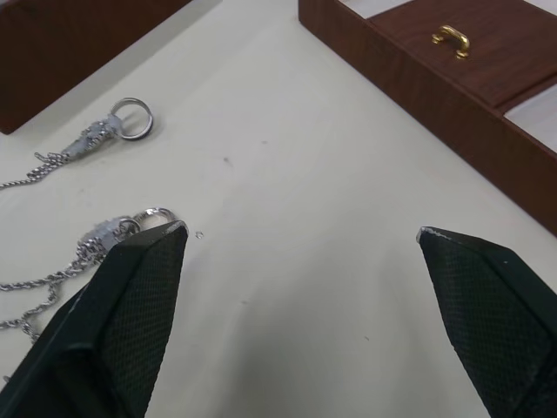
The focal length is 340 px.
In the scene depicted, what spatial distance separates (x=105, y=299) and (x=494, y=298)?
75mm

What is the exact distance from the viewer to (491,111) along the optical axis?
13.8cm

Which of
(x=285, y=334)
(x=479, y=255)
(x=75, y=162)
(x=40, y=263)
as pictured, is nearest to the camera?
(x=479, y=255)

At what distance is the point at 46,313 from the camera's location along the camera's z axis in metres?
0.132

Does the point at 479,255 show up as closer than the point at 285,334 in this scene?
Yes

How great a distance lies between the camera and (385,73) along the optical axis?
0.183 m

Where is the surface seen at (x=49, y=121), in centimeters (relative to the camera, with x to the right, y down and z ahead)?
(-13.0, -4.9, 19.1)

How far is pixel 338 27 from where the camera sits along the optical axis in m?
0.198

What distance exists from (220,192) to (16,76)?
127 mm

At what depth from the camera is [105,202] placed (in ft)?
0.522

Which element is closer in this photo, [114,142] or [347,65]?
[114,142]

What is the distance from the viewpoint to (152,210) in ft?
0.505

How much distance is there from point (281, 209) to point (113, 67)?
0.502 ft

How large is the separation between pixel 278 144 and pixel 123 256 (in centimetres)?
11.5

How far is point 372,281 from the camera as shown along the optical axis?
0.128 meters

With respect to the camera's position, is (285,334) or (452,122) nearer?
(285,334)

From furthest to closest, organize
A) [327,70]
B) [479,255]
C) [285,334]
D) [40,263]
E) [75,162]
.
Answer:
[327,70] > [75,162] > [40,263] > [285,334] > [479,255]

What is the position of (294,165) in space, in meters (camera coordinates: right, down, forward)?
(0.008, -0.021, 0.164)

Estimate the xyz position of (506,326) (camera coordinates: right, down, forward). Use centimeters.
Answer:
(4.4, 2.3, 6.5)

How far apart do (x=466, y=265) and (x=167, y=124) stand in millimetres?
160

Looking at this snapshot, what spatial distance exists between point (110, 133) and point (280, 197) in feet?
0.322

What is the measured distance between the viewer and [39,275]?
0.141 meters

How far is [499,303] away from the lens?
6.7 cm
